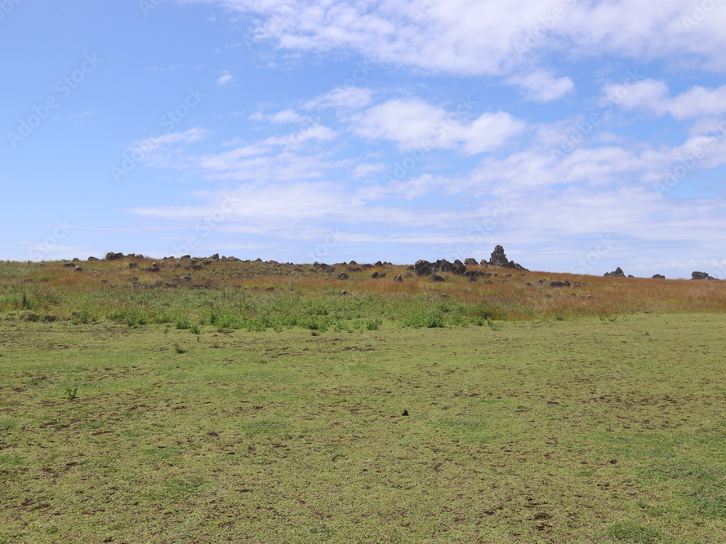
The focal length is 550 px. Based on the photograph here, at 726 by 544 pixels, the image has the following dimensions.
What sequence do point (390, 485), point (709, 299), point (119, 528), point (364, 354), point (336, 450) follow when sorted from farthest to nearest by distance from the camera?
1. point (709, 299)
2. point (364, 354)
3. point (336, 450)
4. point (390, 485)
5. point (119, 528)

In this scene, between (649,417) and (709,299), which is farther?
(709,299)

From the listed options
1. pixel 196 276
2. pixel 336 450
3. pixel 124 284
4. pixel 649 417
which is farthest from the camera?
pixel 196 276

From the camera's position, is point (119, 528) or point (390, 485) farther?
point (390, 485)

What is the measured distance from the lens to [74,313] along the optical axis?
1616cm

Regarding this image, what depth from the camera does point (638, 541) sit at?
3651 mm

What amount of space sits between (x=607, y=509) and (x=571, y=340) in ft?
31.0

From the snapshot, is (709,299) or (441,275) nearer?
(709,299)

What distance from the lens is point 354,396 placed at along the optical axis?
25.6 feet

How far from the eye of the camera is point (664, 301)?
22.5 metres

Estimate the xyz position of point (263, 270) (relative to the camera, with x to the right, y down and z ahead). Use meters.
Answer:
(-6.82, -0.10, 37.64)

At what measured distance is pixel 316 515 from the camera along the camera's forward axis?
406cm

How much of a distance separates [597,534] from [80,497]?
3.93 meters

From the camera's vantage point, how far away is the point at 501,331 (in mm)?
14977

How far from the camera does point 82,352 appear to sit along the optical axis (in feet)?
35.6

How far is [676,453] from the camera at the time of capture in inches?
210

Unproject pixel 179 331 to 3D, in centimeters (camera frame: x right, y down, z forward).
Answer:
(-474, 154, 1422)

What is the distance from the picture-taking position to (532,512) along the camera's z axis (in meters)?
4.10

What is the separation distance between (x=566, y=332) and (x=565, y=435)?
30.5 feet

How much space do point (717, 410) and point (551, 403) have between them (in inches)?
80.8

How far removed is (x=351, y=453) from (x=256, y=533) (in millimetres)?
1743

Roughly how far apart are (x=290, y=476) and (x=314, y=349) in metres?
6.92

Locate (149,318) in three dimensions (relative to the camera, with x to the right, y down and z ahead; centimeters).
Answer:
(-617, 135, 1596)
